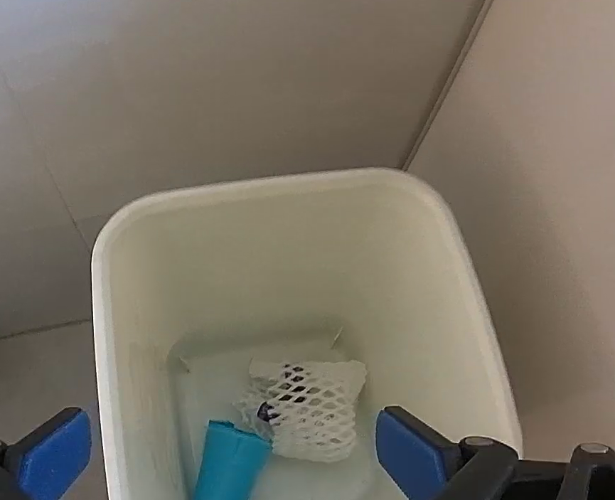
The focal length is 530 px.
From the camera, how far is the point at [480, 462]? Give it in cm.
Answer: 8.8
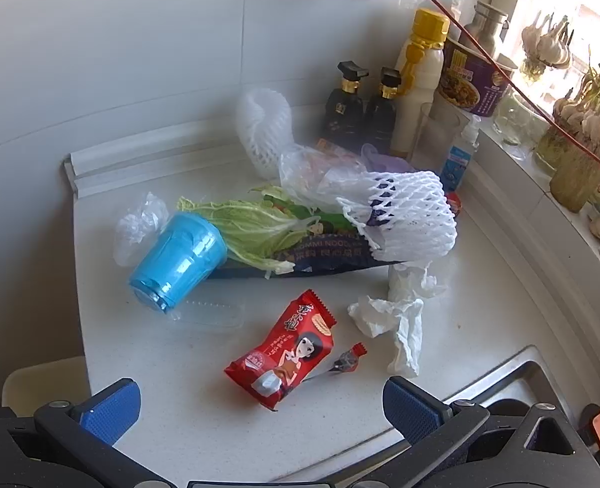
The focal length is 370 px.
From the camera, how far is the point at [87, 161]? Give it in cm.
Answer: 44.0
